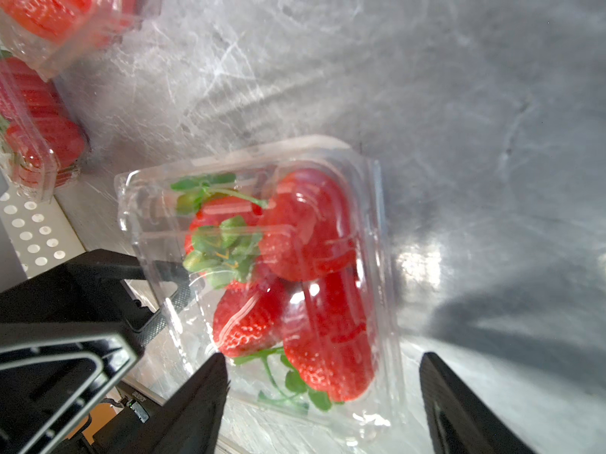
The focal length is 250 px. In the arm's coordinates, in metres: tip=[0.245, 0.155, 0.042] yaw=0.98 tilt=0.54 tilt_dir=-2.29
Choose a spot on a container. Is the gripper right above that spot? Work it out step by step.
Container: pixel (44, 167)
Going straight down, the gripper lands at: (325, 366)
Offset right in the image ≈ -0.234 m
Offset up in the image ≈ 0.046 m
Image right, in the arm's axes = (cos(yaw), sin(yaw)) = (cos(0.98), sin(0.98)) = (0.557, 0.830)
Image up, in the arm's axes = (-sin(yaw), cos(yaw)) = (-0.830, 0.557)
Move = offset right × image right + offset up × image up = -0.234 × (0.557, 0.830) + 0.046 × (-0.830, 0.557) = (-0.169, -0.169) m
New position = tip + move = (0.245, 0.155) + (-0.169, -0.169) = (0.076, -0.014) m
Length of the move = √((-0.169)² + (-0.169)²) = 0.239 m
Lined up (within 0.02 m)? 0.239 ≥ 0.02, so no
